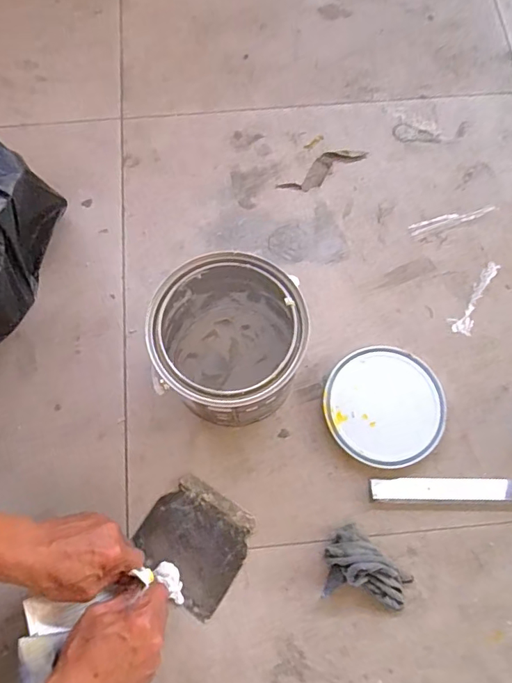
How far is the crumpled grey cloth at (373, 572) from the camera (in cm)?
51.1
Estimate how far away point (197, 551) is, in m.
0.521
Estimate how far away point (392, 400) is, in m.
0.567
